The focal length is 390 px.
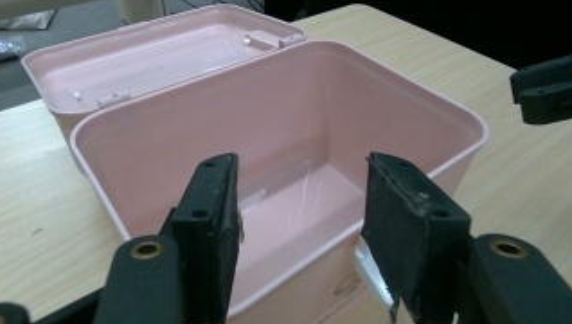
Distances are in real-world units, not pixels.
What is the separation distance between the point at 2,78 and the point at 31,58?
160.0cm

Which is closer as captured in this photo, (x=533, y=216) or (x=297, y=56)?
(x=297, y=56)

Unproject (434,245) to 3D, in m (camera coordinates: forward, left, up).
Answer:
(0.074, -0.027, -0.016)

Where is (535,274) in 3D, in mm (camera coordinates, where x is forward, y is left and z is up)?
(62, -39, -18)

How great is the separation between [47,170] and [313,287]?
0.308 metres

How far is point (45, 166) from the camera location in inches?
14.67

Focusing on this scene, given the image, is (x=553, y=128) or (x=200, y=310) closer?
(x=200, y=310)

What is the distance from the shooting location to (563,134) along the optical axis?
0.459 meters

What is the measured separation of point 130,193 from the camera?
0.274 m

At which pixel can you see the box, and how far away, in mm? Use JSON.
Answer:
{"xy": [160, 134], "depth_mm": 269}

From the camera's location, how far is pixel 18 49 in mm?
1717

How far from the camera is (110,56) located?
370 mm

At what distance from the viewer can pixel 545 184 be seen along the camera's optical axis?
1.300 feet

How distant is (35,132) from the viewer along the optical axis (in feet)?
1.342

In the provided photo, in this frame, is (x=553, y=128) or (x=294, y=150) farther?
(x=553, y=128)

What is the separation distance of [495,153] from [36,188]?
464 millimetres

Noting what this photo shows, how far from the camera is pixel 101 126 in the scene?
23.5cm

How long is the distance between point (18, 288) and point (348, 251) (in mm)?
248
